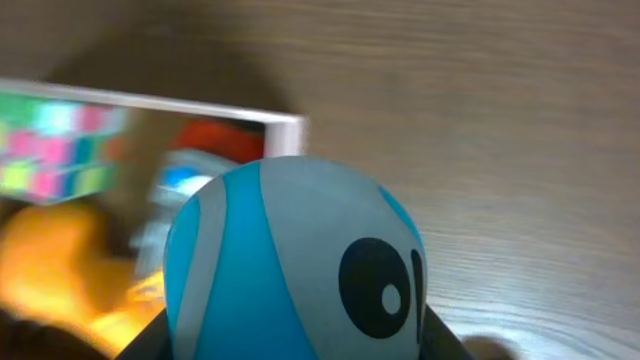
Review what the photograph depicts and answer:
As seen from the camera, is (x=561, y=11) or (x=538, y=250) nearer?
(x=561, y=11)

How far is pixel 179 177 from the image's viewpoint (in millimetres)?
212

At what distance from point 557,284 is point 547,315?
2.1 centimetres

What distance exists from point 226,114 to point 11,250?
14.4 cm

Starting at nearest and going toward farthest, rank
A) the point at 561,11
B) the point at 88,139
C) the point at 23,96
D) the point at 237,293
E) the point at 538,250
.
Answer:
the point at 237,293
the point at 23,96
the point at 88,139
the point at 561,11
the point at 538,250

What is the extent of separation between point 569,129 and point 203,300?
27.0 cm

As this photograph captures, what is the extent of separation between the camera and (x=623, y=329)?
0.962ft

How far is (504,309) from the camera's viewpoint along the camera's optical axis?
293mm

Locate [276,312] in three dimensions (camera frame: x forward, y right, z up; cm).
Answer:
(6.9, -0.7, -2.1)

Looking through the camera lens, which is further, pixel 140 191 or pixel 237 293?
pixel 140 191

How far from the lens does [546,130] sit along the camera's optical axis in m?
0.28

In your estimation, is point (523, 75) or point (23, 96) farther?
point (523, 75)

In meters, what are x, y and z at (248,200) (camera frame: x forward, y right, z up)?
(0.080, -0.013, -0.004)

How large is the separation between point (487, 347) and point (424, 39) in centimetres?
20.0

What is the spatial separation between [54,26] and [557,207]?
34.5 cm

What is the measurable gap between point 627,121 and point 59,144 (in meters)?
0.33

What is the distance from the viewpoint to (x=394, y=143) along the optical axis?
27.8 centimetres

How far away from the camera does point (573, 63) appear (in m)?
0.27

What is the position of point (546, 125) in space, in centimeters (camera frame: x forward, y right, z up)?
(27.5, 13.7, 3.3)

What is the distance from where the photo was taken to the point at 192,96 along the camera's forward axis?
0.28 m

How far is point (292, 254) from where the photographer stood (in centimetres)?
7.4

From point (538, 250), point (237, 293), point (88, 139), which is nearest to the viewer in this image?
point (237, 293)

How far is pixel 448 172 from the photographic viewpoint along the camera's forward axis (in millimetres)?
280
